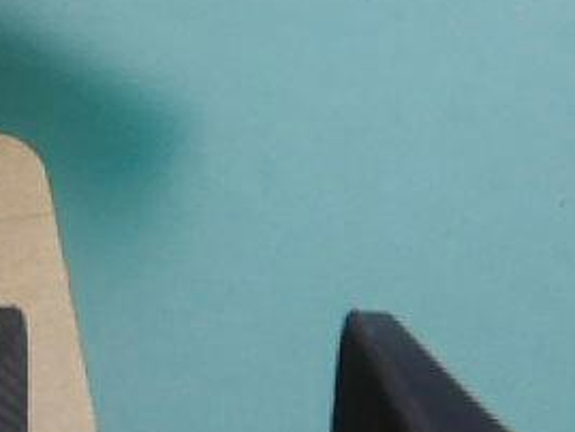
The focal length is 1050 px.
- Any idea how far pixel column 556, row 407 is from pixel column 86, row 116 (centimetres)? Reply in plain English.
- Best guess: 18.6 centimetres.
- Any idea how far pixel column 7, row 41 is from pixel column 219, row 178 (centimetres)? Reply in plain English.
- Best guess: 9.1 centimetres.
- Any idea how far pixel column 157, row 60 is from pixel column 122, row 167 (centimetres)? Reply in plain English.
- Best guess: 4.9 centimetres.
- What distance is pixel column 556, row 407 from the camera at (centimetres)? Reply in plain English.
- I'd estimate 37.2 centimetres.
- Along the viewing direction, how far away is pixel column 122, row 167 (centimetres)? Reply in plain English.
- 36.3 centimetres, roughly.
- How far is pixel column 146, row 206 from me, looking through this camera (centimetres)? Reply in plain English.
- The camera is 35.9 centimetres from pixel column 146, row 206.
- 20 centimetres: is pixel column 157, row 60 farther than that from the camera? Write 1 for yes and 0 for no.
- 1
